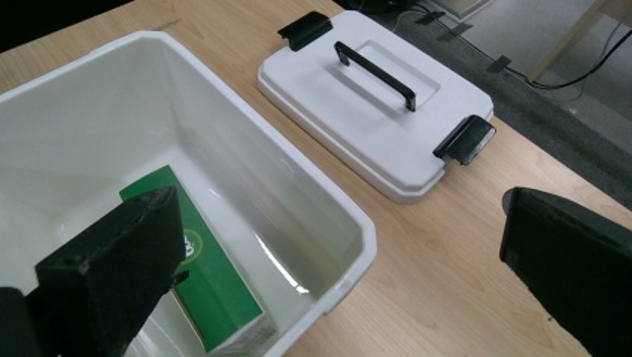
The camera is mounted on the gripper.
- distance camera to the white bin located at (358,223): 7.1 inches
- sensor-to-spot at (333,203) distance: 7.5 inches
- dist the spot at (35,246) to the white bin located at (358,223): 10.3 inches
